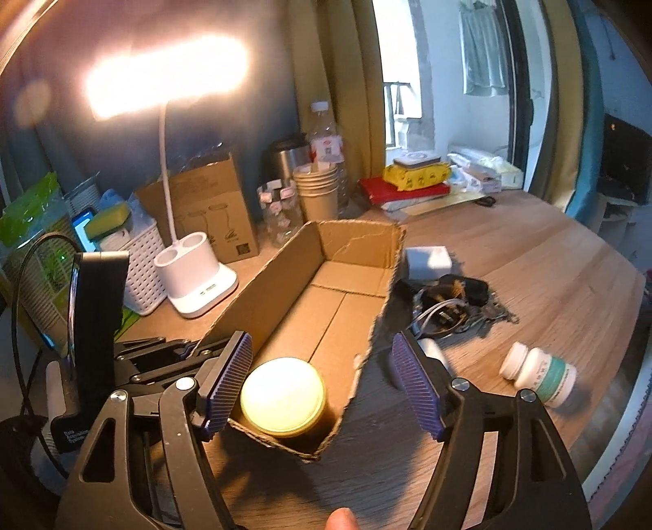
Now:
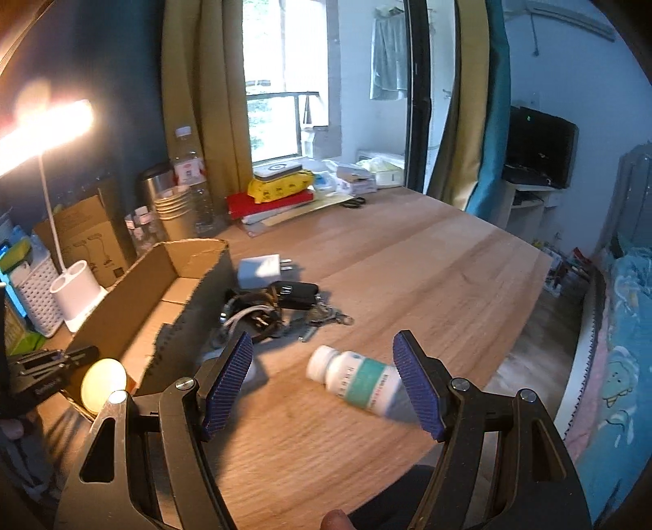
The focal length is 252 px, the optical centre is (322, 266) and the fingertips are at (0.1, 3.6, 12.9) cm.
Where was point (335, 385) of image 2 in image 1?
[530, 379]
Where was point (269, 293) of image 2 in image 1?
[455, 287]
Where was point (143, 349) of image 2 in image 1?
[298, 339]
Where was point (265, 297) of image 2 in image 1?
[451, 291]
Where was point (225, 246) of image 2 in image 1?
[402, 232]
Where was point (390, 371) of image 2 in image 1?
[569, 366]
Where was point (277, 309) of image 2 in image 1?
[467, 304]
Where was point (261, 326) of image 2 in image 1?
[446, 321]
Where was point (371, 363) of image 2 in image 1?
[556, 358]
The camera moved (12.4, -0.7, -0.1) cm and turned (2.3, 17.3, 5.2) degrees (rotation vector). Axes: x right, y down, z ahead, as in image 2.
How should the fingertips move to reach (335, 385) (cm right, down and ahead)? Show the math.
Match in image 1: (530, 379)
Lens distortion: too large to triangulate
Estimated depth ≈ 18.6 cm
Right of the camera ≈ 1.1 cm
Down from the camera ≈ 9.6 cm
Offset = (right, down, depth) - fingertips = (1.1, 9.6, 18.6) - (0.1, 3.6, 12.9) = (1.0, 6.0, 5.7) cm
Between the fingers? no
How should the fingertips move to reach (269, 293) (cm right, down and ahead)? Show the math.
Match in image 1: (455, 287)
Lens distortion: too large to triangulate
Estimated depth ≈ 28.6 cm
Right of the camera = (x - centre x) * depth / focal length = (269 - 322) * 28.6 / 252 = -6.0 cm
Down from the camera = (y - centre y) * depth / focal length = (293 - 266) * 28.6 / 252 = 3.1 cm
Offset = (right, down, depth) - fingertips = (-6.0, 3.1, 28.6) - (0.1, 3.6, 12.9) = (-6.1, -0.5, 15.7) cm
Between the fingers? no
